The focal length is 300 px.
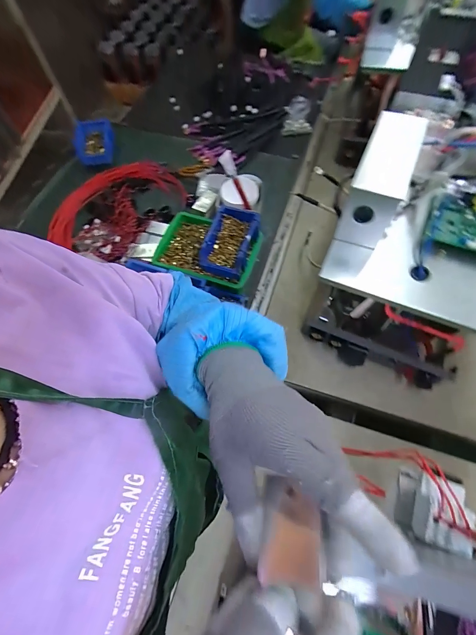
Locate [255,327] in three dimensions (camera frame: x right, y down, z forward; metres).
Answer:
(0.015, 0.009, 0.264)

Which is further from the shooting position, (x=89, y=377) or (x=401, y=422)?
(x=401, y=422)

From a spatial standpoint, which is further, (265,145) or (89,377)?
(265,145)

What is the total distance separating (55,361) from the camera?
20.5 centimetres

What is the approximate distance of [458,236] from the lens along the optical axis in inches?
18.00

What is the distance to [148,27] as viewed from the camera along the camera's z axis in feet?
6.495

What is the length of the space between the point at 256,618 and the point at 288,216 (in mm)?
911

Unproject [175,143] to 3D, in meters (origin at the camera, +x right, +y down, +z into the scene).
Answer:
(-0.220, -0.609, 1.036)

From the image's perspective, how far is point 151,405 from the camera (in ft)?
0.844

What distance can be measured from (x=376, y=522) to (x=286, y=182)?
1107 millimetres

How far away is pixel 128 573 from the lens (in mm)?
209

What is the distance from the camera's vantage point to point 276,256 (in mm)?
855

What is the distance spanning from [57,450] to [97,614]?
0.349ft

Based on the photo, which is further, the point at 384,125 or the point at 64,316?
the point at 384,125

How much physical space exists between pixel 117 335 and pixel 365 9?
52.91 inches

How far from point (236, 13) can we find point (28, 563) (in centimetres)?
205.0

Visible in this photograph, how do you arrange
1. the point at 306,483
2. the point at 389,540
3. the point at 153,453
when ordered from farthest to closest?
the point at 153,453 → the point at 306,483 → the point at 389,540

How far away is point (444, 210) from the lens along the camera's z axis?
1.604 ft

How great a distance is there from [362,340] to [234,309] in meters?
0.454

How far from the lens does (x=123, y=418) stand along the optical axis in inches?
9.16

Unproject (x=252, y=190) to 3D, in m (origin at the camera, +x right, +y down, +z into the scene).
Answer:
(0.037, -0.334, 0.777)

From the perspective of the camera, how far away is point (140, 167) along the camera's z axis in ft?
3.072

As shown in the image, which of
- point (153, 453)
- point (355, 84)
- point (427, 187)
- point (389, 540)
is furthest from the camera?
point (355, 84)
